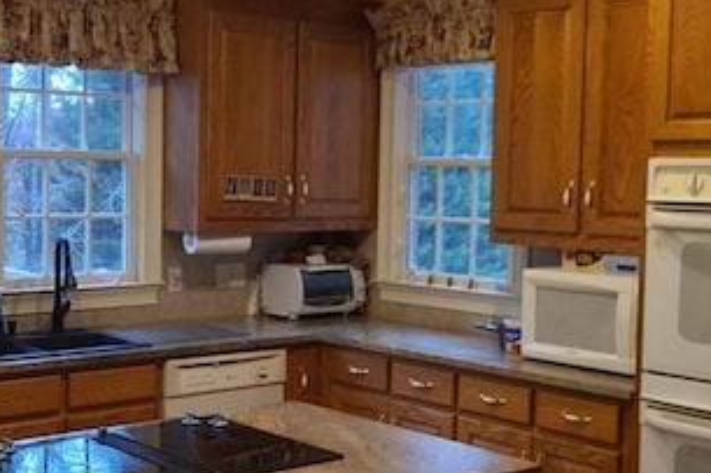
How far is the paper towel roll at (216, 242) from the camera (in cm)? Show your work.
Opposite edges: (181, 243), (253, 243)
Real span ≈ 30.2 cm
Apparent span = 253 - 181 = 72 px
Focal length ≈ 1070 px
Depth = focal length * real span / apparent span = 1070 * 30.2 / 72 = 448.8 cm
